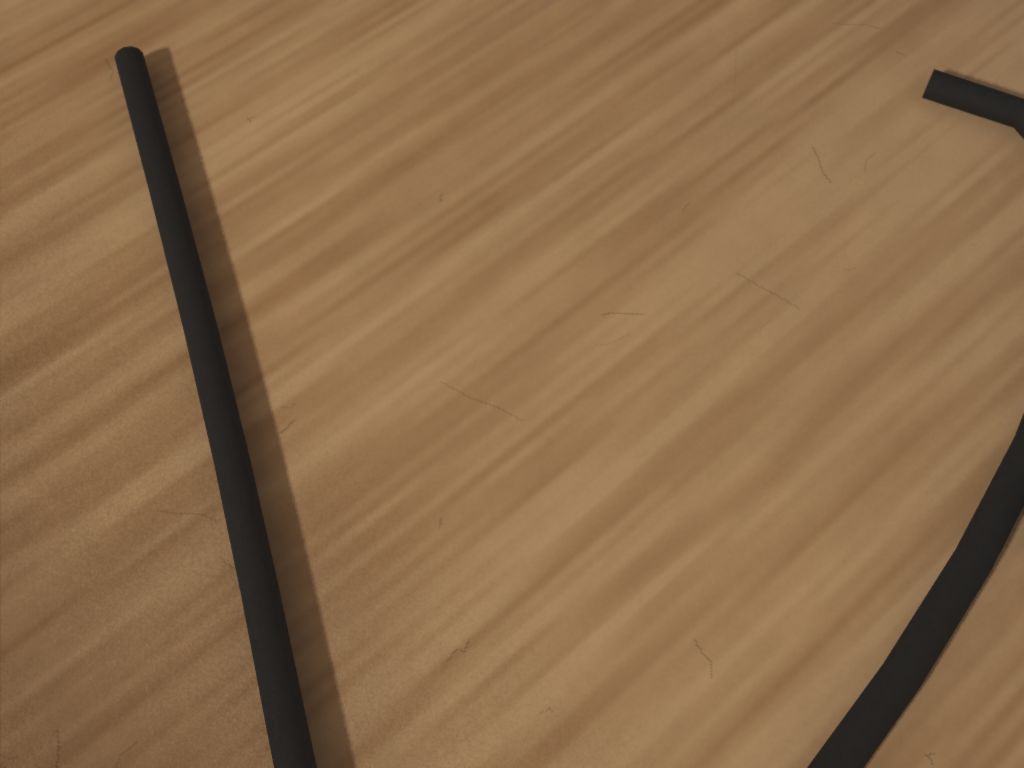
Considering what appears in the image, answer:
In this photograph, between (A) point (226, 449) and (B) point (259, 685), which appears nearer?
(B) point (259, 685)

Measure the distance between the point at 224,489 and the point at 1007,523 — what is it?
137mm

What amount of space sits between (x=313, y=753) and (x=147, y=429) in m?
0.072

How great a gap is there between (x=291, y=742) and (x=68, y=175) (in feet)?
0.452

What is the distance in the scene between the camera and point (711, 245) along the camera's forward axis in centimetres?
23.7

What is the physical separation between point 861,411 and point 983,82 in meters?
0.095

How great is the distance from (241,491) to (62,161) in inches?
3.86

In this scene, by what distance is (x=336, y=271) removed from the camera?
23.4cm

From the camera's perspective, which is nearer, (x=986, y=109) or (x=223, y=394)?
(x=223, y=394)

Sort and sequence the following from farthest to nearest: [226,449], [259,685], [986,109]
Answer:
[986,109] → [226,449] → [259,685]

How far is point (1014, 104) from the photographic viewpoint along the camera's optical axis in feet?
0.812

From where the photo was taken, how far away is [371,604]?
0.197 m

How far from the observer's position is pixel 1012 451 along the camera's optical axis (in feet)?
0.673

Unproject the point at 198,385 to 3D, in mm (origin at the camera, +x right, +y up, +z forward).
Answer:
(-59, 0, 214)

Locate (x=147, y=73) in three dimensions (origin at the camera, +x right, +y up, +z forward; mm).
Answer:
(-82, 70, 258)

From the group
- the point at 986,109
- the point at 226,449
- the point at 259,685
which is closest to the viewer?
the point at 259,685

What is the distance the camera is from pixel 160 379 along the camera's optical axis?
0.221 meters

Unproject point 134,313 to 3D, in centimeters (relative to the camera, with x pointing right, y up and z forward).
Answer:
(-7.6, 1.4, 22.9)

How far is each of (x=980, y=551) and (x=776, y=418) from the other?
4.3 cm

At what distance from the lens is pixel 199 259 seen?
0.759ft

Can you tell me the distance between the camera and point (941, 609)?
0.189 m

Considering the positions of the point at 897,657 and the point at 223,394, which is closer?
the point at 897,657

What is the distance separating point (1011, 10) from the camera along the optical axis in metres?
0.272
